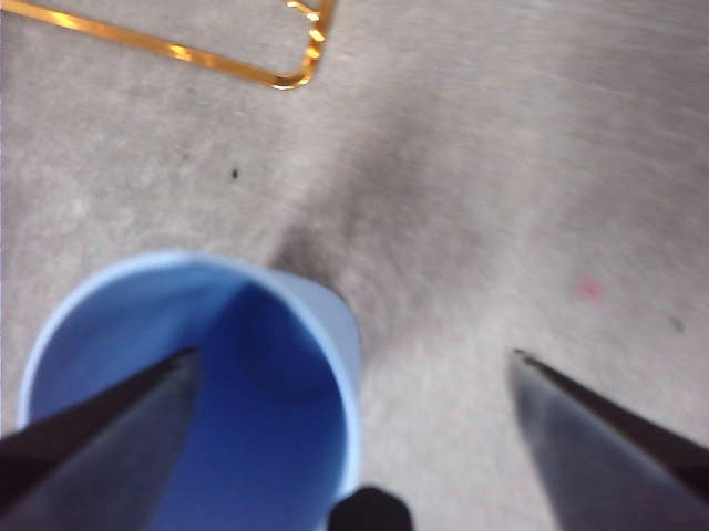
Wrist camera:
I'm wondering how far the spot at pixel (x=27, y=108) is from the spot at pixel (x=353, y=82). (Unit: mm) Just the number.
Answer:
153
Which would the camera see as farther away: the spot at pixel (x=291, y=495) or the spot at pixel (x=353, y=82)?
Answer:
spot at pixel (x=353, y=82)
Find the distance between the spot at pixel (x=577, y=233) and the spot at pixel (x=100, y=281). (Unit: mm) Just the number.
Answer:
178
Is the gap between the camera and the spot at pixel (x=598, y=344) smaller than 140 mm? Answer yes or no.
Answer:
No.
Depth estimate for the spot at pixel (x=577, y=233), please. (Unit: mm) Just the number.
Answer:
210
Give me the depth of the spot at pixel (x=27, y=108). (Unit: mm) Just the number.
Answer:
233
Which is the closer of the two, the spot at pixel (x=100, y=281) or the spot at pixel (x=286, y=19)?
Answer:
spot at pixel (x=100, y=281)
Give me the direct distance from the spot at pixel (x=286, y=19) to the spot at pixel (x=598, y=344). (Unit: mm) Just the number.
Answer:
193
